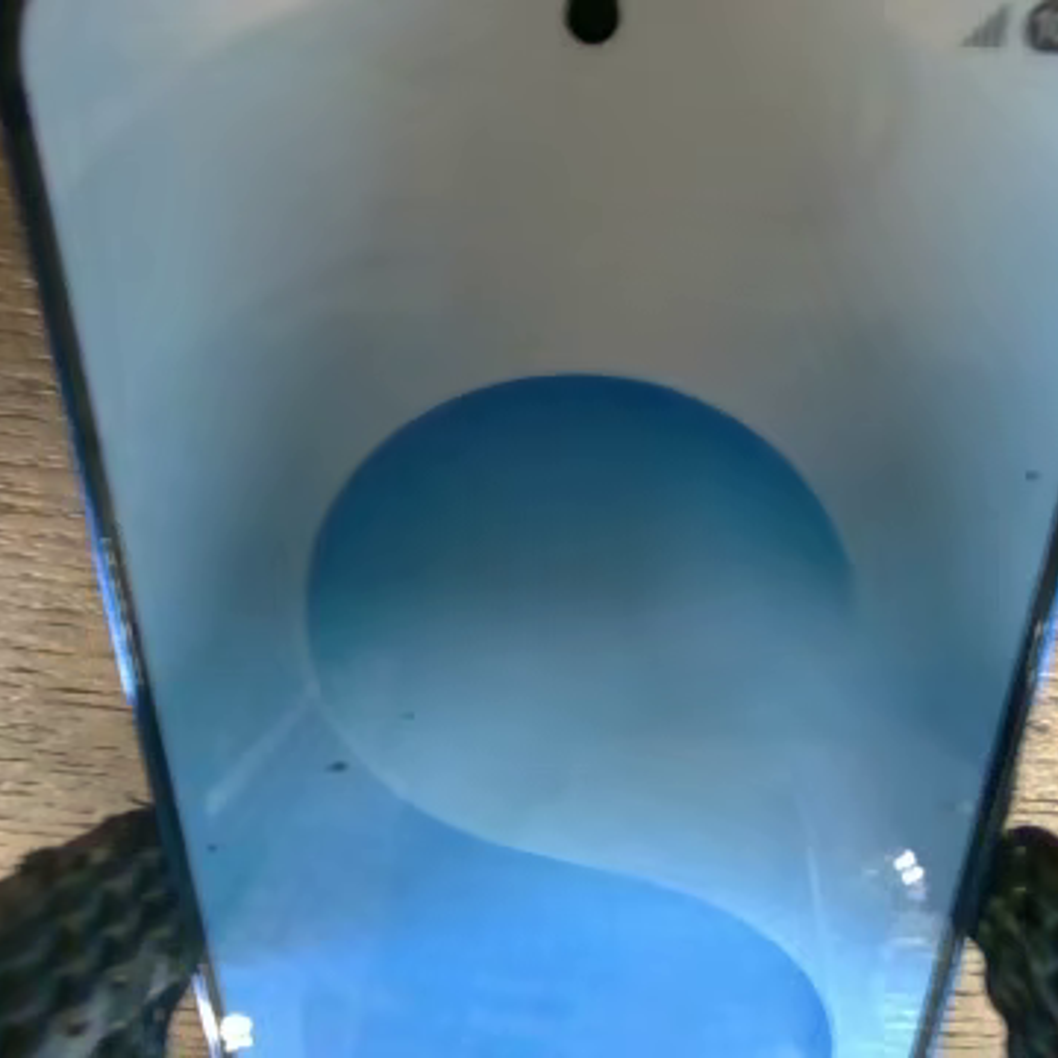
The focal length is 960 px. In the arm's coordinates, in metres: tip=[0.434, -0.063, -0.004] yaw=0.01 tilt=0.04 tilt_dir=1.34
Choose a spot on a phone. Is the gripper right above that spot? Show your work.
Phone: at (592, 307)
Where the gripper would land: (594, 868)
Offset right in the image: about 0.000 m
Offset up in the image: about 0.056 m
Image right, in the arm's axes = (cos(yaw), sin(yaw)) = (cos(0.01), sin(0.01)) = (1.000, 0.010)
Image up, in the arm's axes = (-sin(yaw), cos(yaw)) = (-0.010, 1.000)
Move = offset right * image right + offset up * image up = 0.000 * (1.000, 0.010) + 0.056 * (-0.010, 1.000) = (-0.001, 0.056) m
Goal = tip + move = (0.434, -0.063) + (-0.001, 0.056) = (0.433, -0.007) m
Distance to move = sqrt((-0.001)^2 + 0.056^2) = 0.056 m
Lined up (within 0.02 m)? 0.056 >= 0.02, so no
